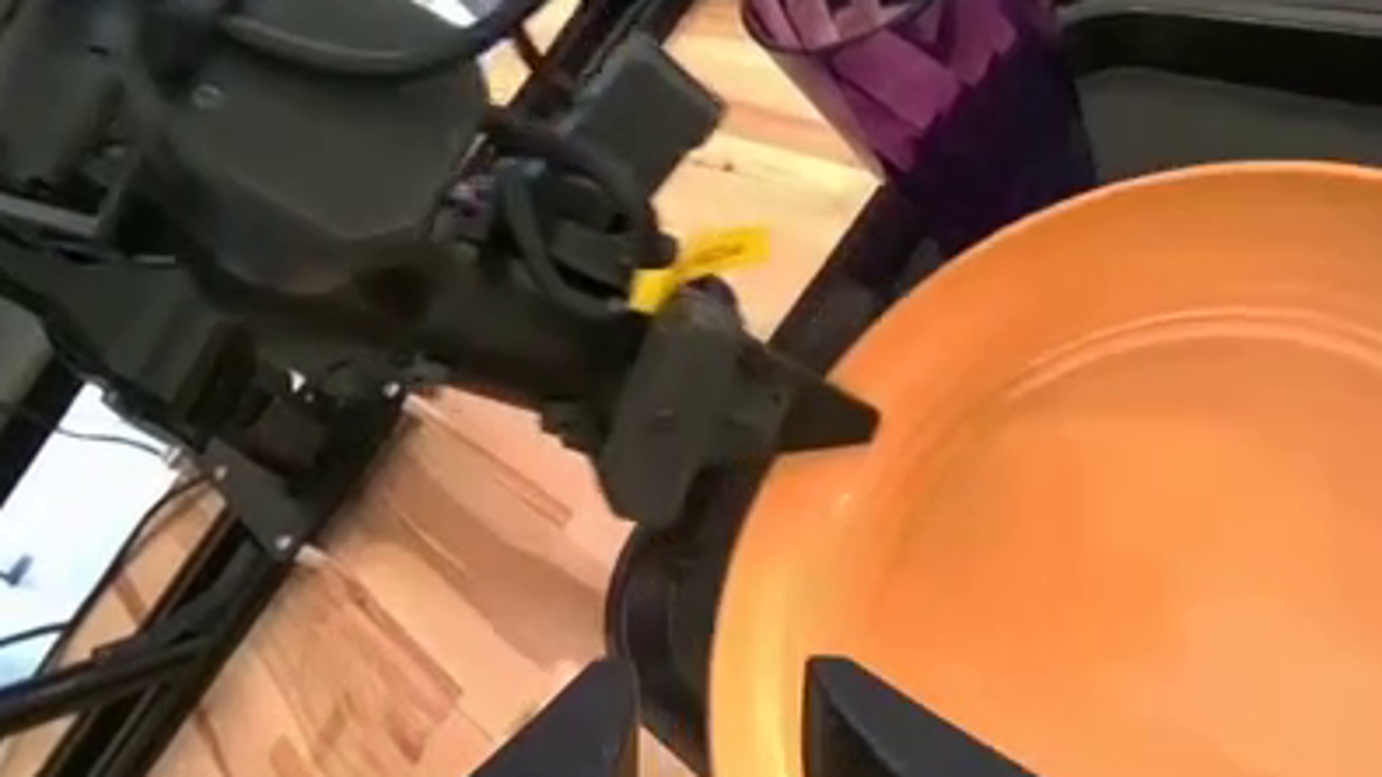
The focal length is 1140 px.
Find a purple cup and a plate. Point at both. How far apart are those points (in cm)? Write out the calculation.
Purple cup: at (925, 89), depth: about 35.9 cm
Plate: at (1268, 526), depth: about 35.0 cm
Difference in the image plane: about 17.4 cm
Depth difference = 35.9 - 35.0 = 0.9 cm
Straight-line distance = sqrt(difference in the image plane^2 + depth difference^2) = sqrt(17.4^2 + 0.9^2) = 17.4 cm
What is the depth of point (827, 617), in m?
0.383
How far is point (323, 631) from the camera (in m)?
0.634
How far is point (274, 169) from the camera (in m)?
0.242
